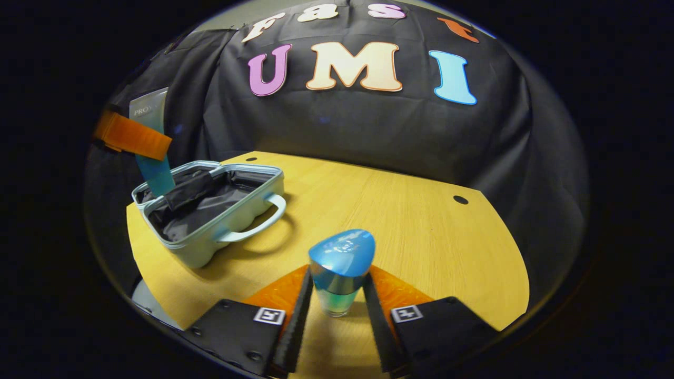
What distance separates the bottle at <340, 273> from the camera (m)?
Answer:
around 0.088 m
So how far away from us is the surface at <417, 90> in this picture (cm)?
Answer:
around 45.7 cm
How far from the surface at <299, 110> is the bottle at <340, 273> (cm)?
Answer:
around 73.2 cm
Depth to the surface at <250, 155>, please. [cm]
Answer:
around 78.2 cm
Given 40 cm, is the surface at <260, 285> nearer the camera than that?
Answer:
yes
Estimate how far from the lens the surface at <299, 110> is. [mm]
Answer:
around 631 mm
